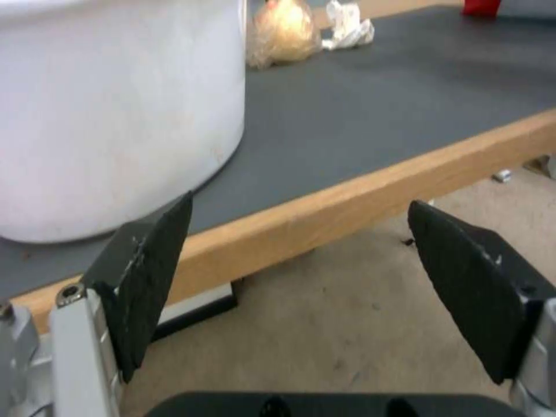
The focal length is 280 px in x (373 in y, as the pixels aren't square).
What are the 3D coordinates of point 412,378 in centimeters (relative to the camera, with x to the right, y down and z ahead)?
(42.0, 38.9, 86.3)

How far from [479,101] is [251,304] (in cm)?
98.3

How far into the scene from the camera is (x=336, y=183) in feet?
0.60

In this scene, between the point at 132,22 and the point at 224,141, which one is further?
the point at 224,141

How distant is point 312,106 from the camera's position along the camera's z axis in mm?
269

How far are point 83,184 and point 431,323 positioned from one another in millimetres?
1097

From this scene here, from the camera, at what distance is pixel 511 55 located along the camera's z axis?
319mm

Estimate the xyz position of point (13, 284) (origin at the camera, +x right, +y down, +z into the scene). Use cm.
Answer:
(-13.8, 2.9, 14.6)

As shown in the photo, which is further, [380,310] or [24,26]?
[380,310]

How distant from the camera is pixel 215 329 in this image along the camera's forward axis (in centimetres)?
106.2

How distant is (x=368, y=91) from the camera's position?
28.4 cm

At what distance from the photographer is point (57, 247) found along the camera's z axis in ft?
0.53

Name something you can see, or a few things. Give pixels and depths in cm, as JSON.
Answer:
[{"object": "bowl", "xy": [116, 116], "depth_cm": 13.2}]

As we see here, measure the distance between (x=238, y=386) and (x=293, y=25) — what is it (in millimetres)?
833

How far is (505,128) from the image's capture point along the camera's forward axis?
0.21 metres

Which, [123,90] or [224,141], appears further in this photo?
[224,141]

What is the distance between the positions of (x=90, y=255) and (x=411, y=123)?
0.776ft

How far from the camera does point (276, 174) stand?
195 mm
